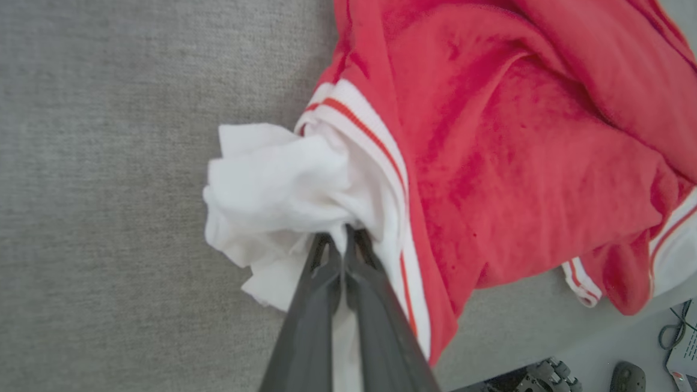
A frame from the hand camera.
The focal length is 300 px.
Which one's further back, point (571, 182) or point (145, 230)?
Point (571, 182) is deeper.
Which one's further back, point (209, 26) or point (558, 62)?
Point (558, 62) is deeper.
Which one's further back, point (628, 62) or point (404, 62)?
Point (628, 62) is deeper.
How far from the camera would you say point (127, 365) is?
It's about 0.108 m away.
